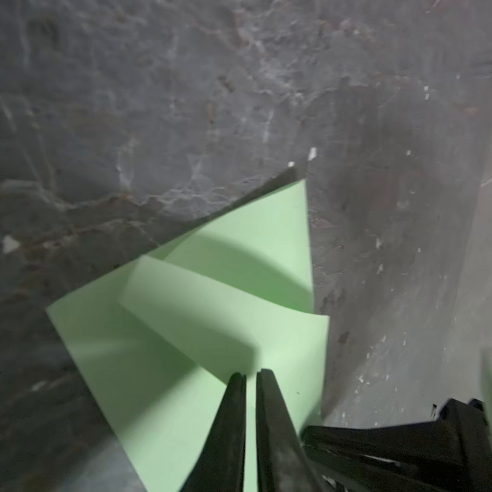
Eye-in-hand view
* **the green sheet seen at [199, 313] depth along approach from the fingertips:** 1 centimetre
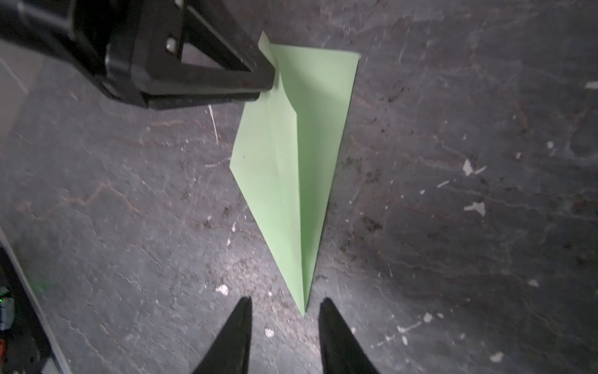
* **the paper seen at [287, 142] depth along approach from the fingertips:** 10 centimetres
